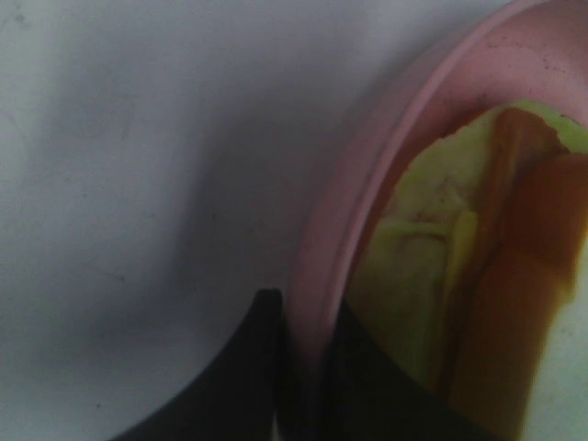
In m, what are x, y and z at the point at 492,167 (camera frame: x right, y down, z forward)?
(0.054, -0.009, 0.125)

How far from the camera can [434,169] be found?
0.124 meters

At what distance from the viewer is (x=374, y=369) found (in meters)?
0.079

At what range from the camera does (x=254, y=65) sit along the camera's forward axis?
139 mm

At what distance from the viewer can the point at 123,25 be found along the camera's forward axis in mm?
125

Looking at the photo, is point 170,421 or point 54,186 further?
point 54,186

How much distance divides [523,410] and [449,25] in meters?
0.125

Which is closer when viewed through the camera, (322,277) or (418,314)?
(322,277)

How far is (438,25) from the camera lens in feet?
0.530

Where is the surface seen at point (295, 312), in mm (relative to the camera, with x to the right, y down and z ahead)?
(0, 23, 95)

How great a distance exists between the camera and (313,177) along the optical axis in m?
0.147

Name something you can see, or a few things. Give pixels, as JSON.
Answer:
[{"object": "pink plate", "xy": [367, 221]}]

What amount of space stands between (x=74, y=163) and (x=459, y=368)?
0.362 ft

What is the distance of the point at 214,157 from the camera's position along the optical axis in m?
0.136

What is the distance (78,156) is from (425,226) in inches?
3.68

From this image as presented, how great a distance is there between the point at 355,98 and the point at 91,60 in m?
0.079

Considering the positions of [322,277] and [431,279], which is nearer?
[322,277]

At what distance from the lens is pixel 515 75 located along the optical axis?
14.1 cm
